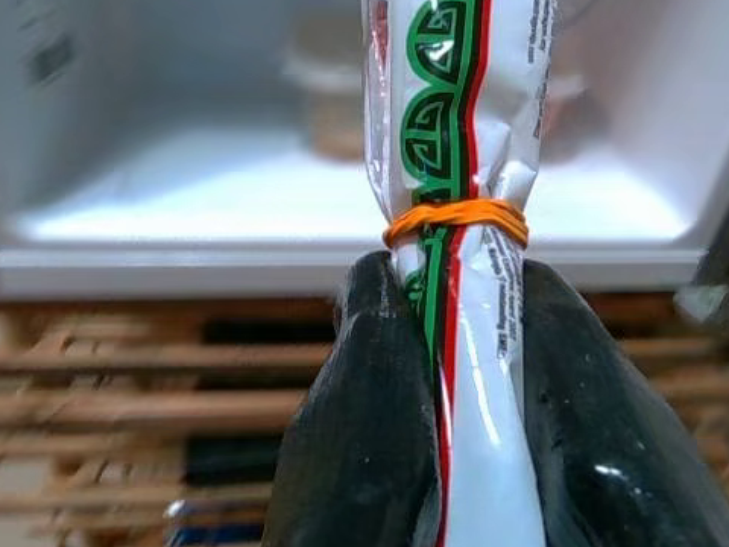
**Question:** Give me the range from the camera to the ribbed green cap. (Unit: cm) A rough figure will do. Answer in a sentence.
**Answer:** I can't tell, because I don't see any ribbed green cap.

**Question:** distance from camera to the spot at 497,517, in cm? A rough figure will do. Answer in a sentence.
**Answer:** Seen from the camera, the spot at 497,517 lies at a depth of 6 centimeters.

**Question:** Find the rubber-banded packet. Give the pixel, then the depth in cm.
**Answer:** 459,108, 8 centimeters

